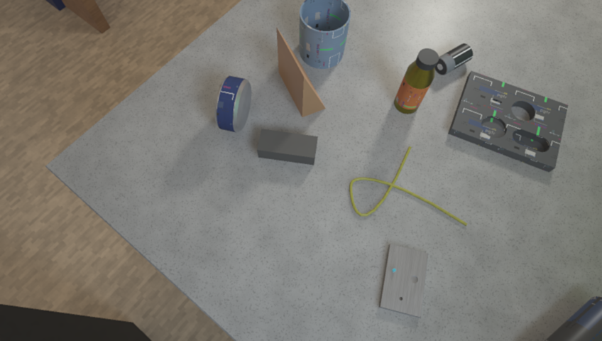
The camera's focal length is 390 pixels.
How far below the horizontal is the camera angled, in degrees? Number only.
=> 66
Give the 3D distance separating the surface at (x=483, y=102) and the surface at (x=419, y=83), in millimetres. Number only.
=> 147
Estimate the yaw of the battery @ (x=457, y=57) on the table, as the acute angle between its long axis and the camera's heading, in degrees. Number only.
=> 54
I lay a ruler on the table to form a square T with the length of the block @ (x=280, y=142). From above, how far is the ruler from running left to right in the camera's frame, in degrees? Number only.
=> 84
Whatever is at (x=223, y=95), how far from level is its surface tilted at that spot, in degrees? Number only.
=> 17
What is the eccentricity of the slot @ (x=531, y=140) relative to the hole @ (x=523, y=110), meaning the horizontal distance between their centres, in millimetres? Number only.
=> 56
